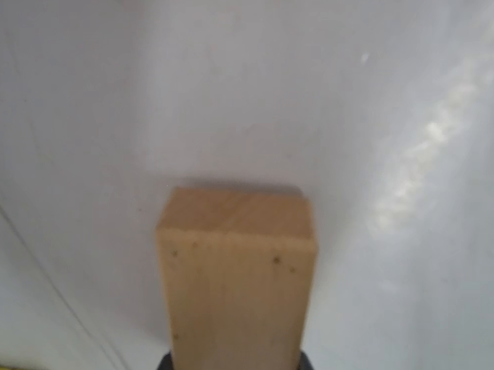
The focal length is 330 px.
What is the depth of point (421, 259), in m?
0.07
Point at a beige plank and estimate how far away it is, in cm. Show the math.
Position in the image: (226, 291)
Opposite edges: (170, 324), (301, 333)
Size in the image = sqrt((301 - 170)^2 + (333 - 324)^2) = 131 px
True size: about 2.9 cm
Distance from the camera = focal length * true size / size in the image = 330 * 2.9 / 131 = 7.3 cm
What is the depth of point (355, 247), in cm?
7.4
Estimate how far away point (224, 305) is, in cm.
6.9
